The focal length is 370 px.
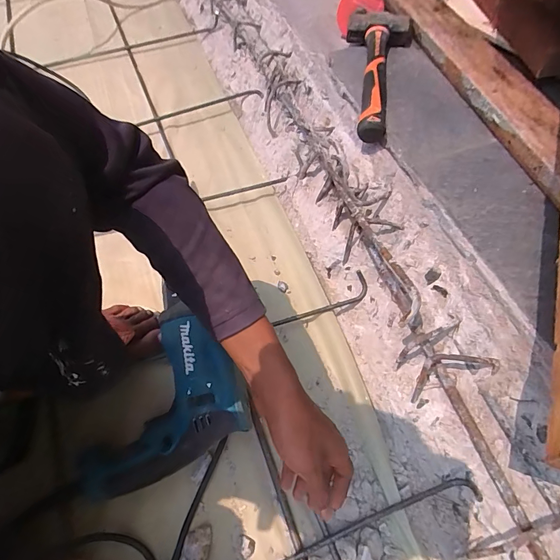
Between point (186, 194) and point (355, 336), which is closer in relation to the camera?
point (186, 194)

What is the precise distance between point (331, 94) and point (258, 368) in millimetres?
511

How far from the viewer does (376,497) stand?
42.0 centimetres

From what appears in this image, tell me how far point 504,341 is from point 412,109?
37.3 centimetres

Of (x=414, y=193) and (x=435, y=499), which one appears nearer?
(x=435, y=499)

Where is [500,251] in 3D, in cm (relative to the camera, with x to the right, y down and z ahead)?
(25.0, -3.1, 43.7)

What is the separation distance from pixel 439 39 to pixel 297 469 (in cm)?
65.1

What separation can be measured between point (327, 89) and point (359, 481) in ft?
1.957

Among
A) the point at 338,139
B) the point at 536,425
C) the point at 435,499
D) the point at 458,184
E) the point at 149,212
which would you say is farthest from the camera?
the point at 338,139

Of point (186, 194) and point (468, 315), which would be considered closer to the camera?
point (186, 194)

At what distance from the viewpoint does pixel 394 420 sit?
0.471m

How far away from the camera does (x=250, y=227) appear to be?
2.100 feet

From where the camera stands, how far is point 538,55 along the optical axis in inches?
22.11

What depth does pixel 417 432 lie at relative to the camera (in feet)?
1.446

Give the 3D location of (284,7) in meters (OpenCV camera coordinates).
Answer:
(0.006, -0.533, 0.761)

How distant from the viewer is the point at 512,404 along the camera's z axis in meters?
0.407

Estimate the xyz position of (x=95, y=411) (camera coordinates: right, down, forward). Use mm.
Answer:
(-242, 173, 472)

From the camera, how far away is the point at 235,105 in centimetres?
82.4

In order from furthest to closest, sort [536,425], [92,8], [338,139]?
[92,8]
[338,139]
[536,425]

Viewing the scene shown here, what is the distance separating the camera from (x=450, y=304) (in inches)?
17.83

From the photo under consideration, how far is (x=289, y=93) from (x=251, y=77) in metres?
0.188

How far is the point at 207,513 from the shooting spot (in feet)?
1.362

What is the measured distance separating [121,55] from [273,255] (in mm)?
681
